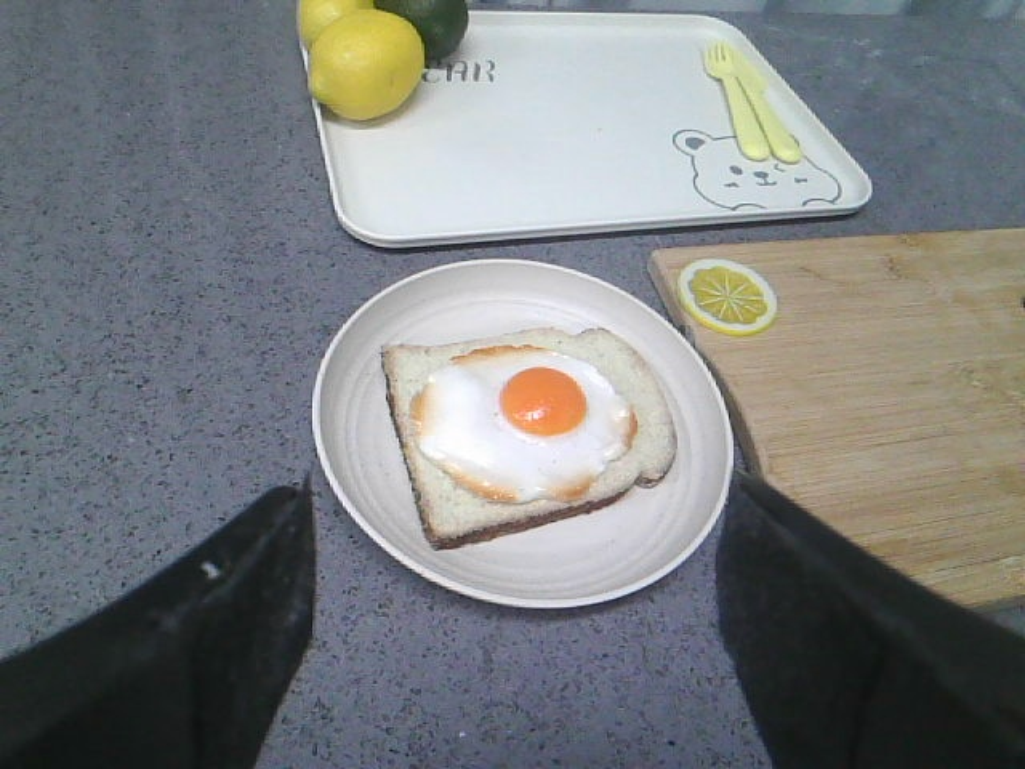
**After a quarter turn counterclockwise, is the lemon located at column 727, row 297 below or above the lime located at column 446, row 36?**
above

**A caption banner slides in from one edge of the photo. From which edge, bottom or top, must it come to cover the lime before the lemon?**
top

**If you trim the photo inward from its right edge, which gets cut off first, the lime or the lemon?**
the lemon

